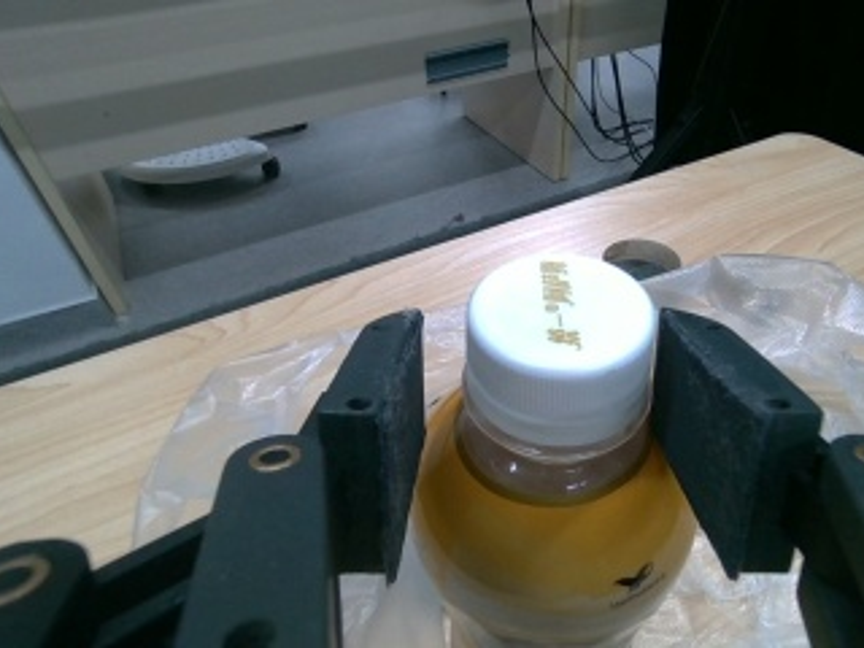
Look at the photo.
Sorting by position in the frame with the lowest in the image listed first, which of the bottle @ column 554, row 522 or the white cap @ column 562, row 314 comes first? the bottle
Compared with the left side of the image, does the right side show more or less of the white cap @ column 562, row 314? more
